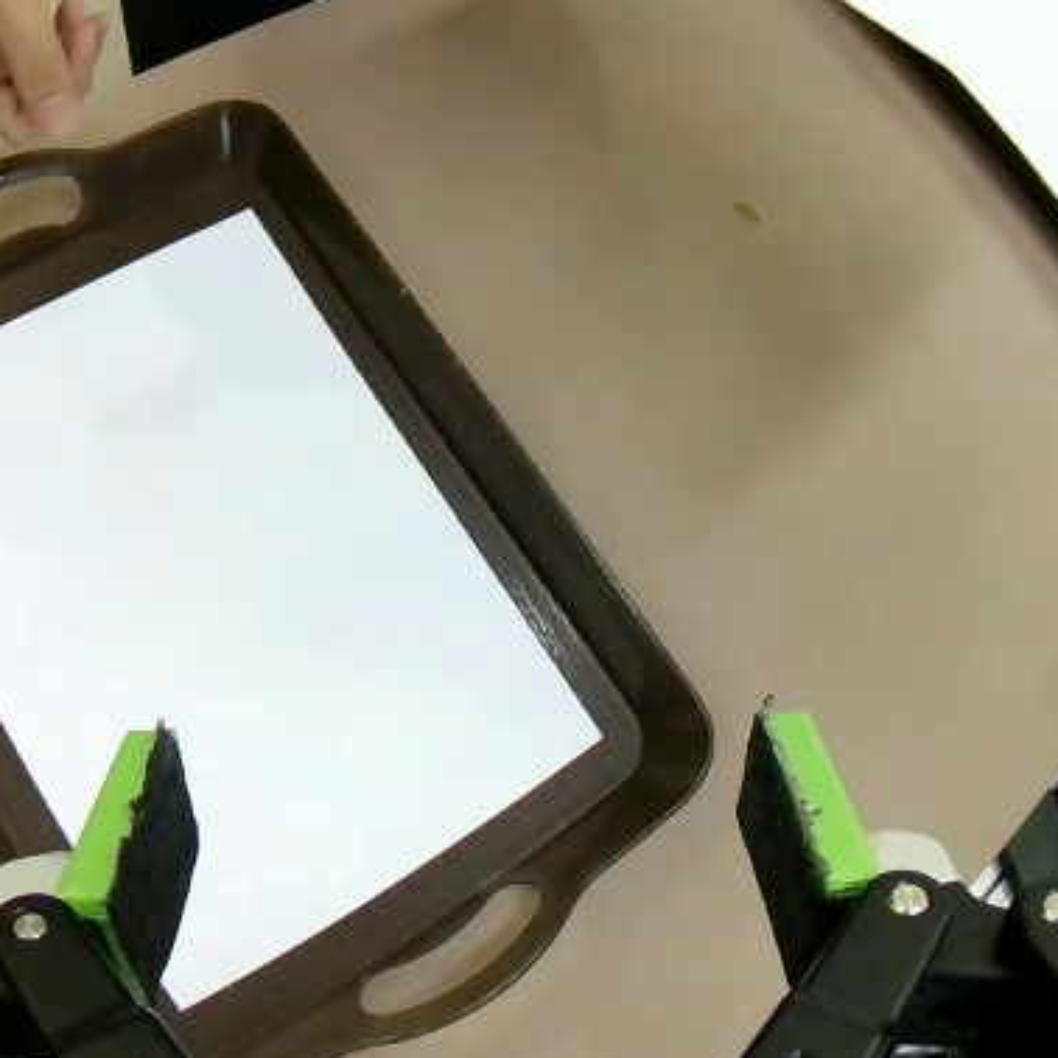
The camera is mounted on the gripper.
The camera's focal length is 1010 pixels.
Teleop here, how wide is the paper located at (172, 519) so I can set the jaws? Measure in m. Approx. 0.211 metres.
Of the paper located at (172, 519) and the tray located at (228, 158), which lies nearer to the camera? The paper.
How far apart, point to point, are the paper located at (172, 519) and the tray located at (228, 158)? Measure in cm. Approx. 18.6 centimetres.
